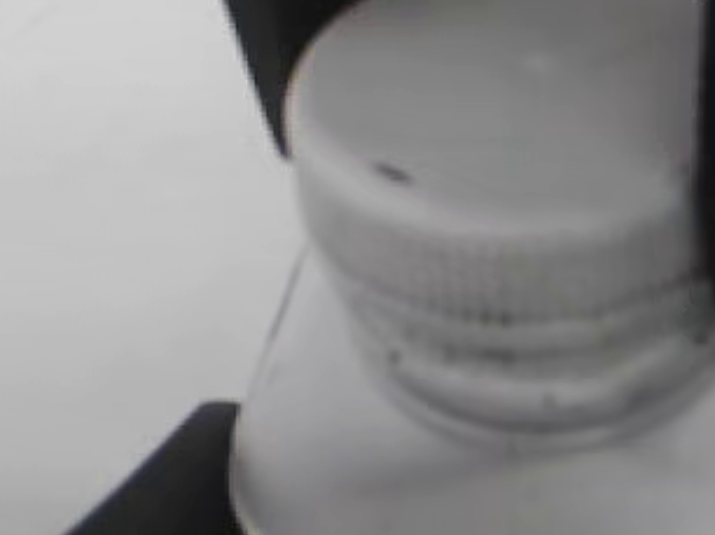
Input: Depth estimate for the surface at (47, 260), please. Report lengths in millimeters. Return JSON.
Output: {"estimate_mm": 304}
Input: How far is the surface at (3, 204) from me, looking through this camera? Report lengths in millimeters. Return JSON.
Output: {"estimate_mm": 320}
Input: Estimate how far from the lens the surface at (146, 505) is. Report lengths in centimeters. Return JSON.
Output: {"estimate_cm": 10.1}
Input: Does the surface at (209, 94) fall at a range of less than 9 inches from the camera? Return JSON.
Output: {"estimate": false}
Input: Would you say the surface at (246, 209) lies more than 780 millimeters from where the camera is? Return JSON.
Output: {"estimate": false}
